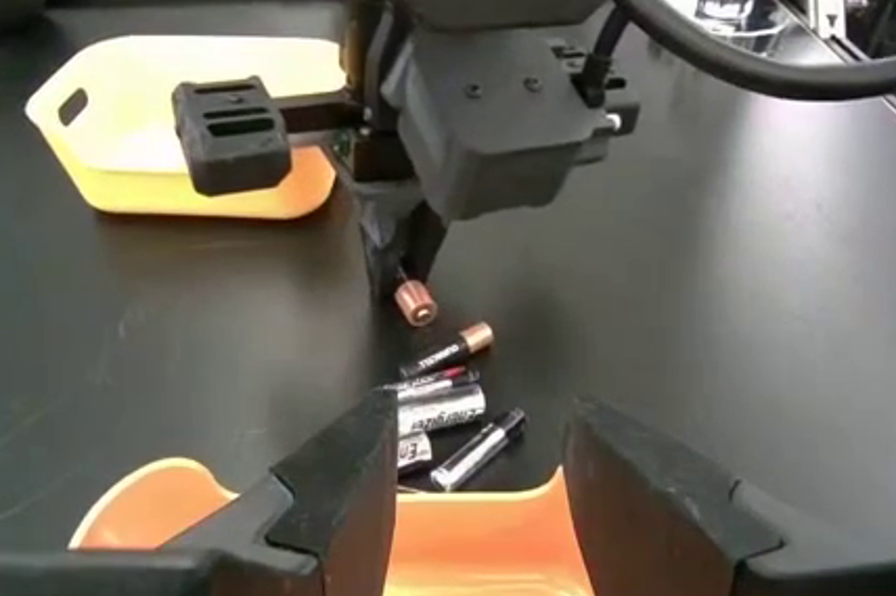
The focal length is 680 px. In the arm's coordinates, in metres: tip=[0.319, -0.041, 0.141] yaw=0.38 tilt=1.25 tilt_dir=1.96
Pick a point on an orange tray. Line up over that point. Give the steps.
Orange tray: pixel (467, 574)
Where the gripper would land: below the image
Gap right in the image: about 0.001 m
Gap up in the image: about 0.042 m
Image right, in the arm's axes = (cos(yaw), sin(yaw)) = (cos(0.38), sin(0.38)) = (0.929, 0.371)
Image up, in the arm's axes = (-sin(yaw), cos(yaw)) = (-0.371, 0.929)
Move = gap right * image right + gap up * image up = 0.001 * (0.929, 0.371) + 0.042 * (-0.371, 0.929) = (-0.015, 0.039) m
Target = tip + move = (0.319, -0.041) + (-0.015, 0.039) = (0.304, -0.002) m
Distance to move = sqrt((-0.015)^2 + 0.039^2) = 0.042 m
Already lined up (within 0.02 m)? 0.042 >= 0.02, so no
